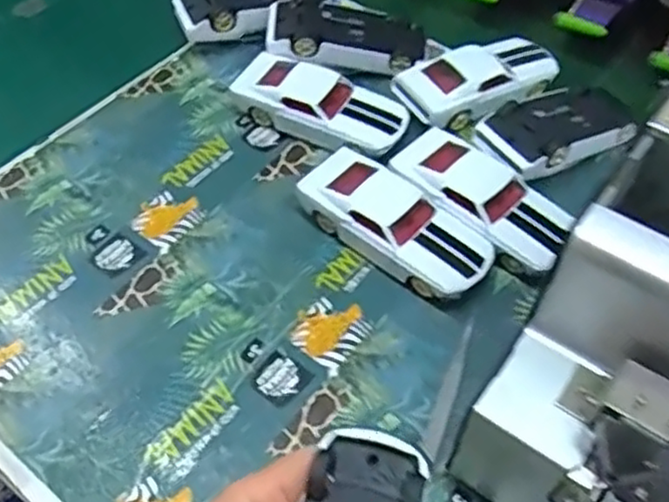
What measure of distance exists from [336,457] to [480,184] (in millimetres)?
218

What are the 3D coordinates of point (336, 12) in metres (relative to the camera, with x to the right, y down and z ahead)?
(0.002, -0.190, 0.554)

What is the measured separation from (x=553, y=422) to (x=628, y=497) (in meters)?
0.04

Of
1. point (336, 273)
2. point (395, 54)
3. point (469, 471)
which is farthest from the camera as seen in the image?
point (395, 54)

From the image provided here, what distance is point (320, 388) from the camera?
39.9 centimetres

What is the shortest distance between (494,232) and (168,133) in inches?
9.95

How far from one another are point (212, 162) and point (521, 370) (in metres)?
0.28

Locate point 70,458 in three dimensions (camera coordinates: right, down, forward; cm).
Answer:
(-14.2, 11.2, 37.2)

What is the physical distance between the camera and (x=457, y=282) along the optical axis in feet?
1.38

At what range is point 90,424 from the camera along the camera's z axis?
38.3cm

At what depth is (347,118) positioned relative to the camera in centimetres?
50.3

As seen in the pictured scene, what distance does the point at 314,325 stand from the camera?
42.3 cm

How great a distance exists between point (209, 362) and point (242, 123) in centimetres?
20.4

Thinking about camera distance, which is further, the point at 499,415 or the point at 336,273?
the point at 336,273

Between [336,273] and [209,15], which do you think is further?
[209,15]

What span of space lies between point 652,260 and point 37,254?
366mm

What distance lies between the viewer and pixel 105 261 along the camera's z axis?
1.480ft

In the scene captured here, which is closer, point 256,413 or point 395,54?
point 256,413

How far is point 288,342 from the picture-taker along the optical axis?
0.41 m

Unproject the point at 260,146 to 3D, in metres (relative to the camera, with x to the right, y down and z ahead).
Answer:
(-0.055, -0.078, 0.518)

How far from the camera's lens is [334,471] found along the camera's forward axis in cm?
29.8

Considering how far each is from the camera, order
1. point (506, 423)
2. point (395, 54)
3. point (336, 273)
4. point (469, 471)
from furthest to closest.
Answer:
point (395, 54) > point (336, 273) > point (469, 471) > point (506, 423)

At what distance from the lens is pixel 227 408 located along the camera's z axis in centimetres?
39.1
